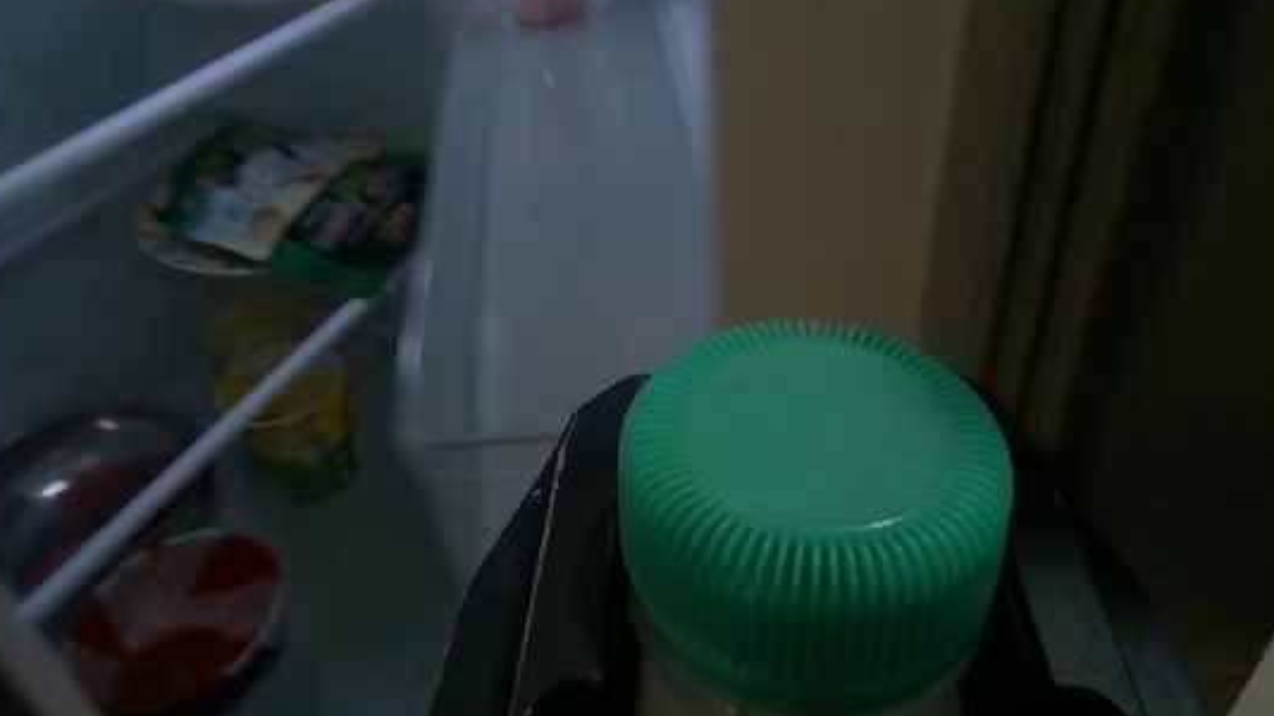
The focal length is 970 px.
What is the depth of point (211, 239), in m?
0.533
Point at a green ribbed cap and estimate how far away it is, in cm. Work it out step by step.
Location: (817, 473)
Endpoints: (621, 520), (1005, 520)
Size in pixels = 1005 - 621 = 384 px
Actual size ≈ 2.6 cm
Depth = focal length * actual size / size in pixels = 970 * 2.6 / 384 = 6.6 cm
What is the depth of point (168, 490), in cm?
43.2
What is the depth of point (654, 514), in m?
0.065
